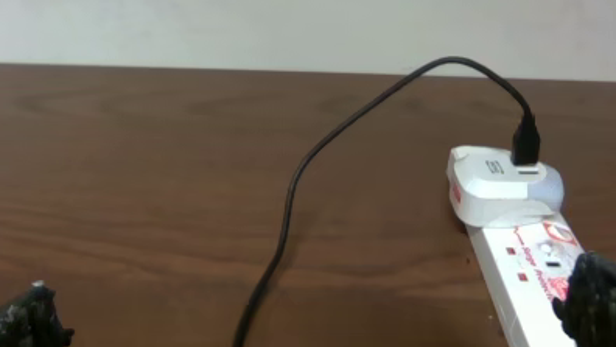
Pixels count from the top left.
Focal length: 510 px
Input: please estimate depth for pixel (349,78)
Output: About 60 centimeters.
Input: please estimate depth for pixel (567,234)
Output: About 33 centimeters.
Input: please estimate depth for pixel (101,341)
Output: About 29 centimeters.
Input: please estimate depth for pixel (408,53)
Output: About 60 centimeters.
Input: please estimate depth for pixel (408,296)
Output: About 32 centimeters.
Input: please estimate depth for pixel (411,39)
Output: About 59 centimeters.
